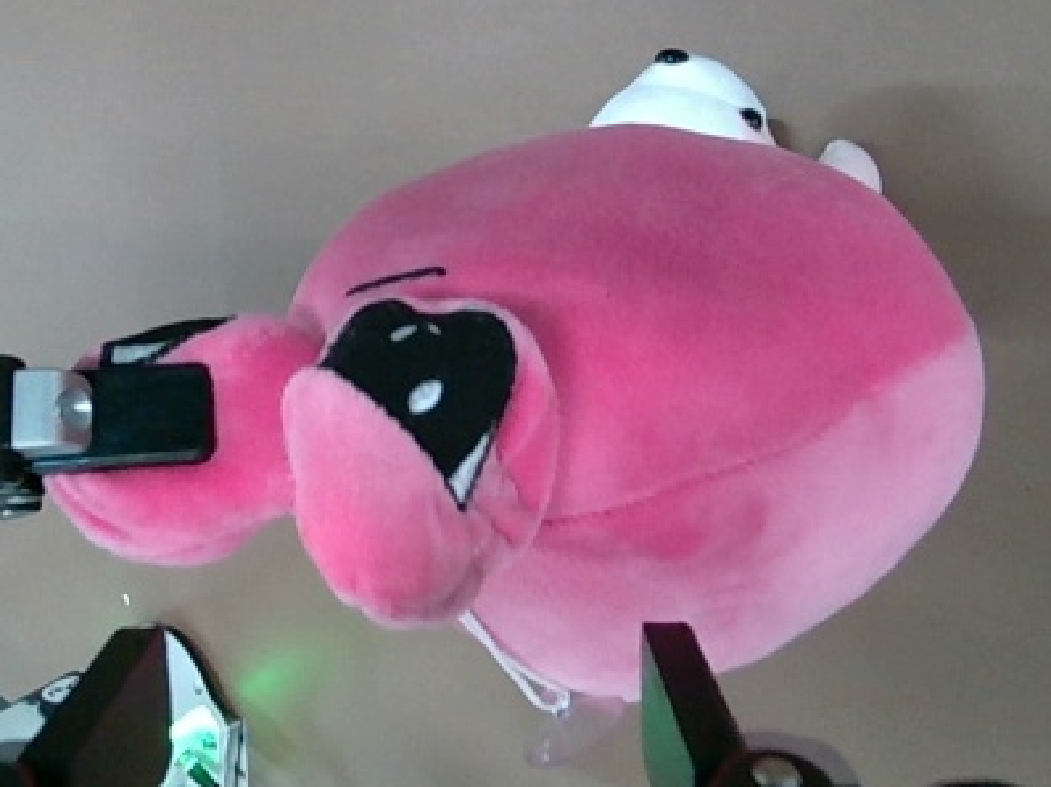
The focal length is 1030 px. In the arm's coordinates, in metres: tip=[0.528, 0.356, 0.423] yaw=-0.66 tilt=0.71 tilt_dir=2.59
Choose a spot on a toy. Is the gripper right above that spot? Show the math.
Toy: pixel (677, 415)
Where the gripper would land: (590, 545)
Offset right in the image ≈ 0.010 m
Offset up in the image ≈ 0.025 m
Image right, in the arm's axes = (cos(yaw), sin(yaw)) = (cos(-0.66), sin(-0.66)) = (0.790, -0.613)
Image up, in the arm's axes = (-sin(yaw), cos(yaw)) = (0.613, 0.790)
Move = offset right · image right + offset up · image up = 0.010 · (0.790, -0.613) + 0.025 · (0.613, 0.790) = (0.023, 0.014) m
New position = tip + move = (0.528, 0.356) + (0.023, 0.014) = (0.551, 0.370) m
Distance to move = √(0.023² + 0.014²) = 0.027 m
Lined up (within 0.02 m)? 0.027 ≥ 0.02, so no
